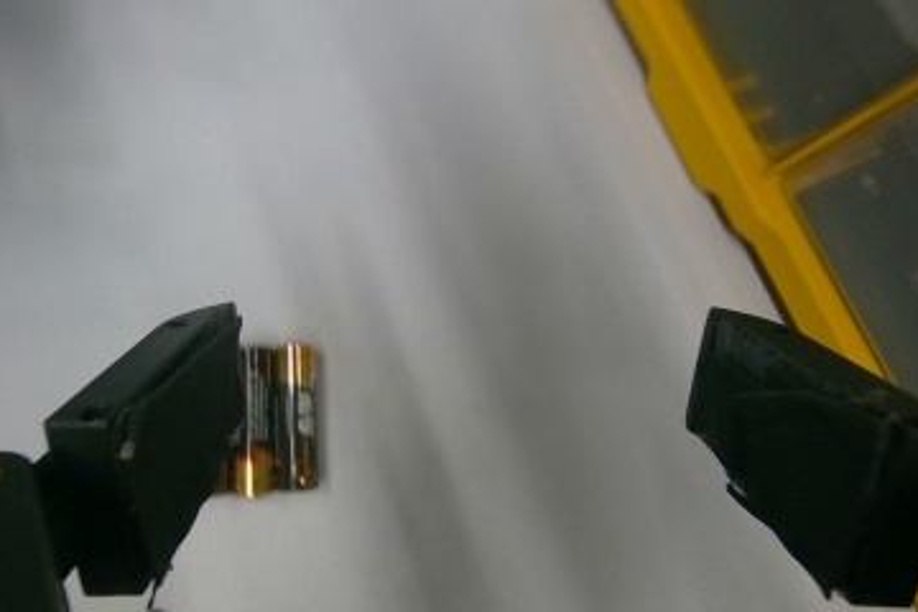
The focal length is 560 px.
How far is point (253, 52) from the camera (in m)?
0.228
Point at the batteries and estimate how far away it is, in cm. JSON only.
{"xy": [281, 416], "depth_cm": 18.7}
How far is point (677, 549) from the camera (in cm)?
20.5
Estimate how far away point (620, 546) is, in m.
0.202
